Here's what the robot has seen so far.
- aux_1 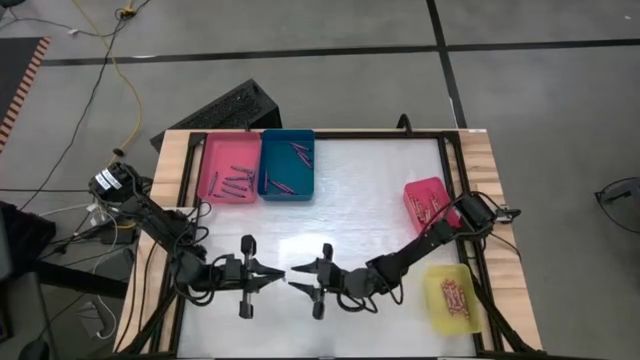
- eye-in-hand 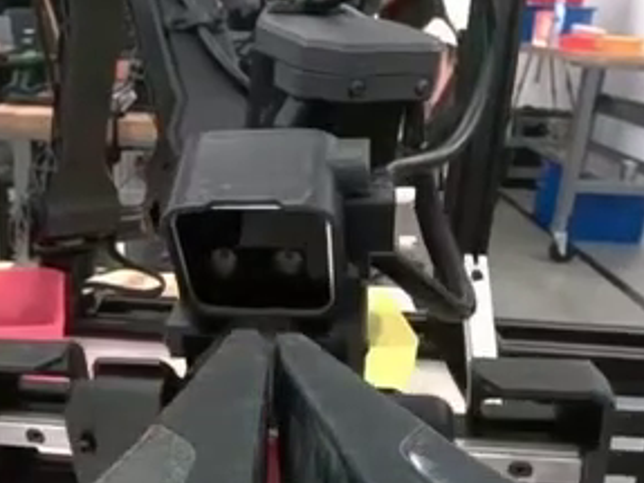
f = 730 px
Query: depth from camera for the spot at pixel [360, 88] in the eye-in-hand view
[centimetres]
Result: 28.1 cm
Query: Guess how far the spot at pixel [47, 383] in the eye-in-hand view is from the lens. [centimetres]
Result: 22.9 cm
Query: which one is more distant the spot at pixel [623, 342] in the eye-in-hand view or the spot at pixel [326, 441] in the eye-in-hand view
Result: the spot at pixel [623, 342] in the eye-in-hand view
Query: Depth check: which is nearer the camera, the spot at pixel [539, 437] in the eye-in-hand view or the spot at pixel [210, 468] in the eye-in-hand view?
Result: the spot at pixel [210, 468] in the eye-in-hand view
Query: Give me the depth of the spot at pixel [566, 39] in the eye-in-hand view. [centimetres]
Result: 337.4 cm
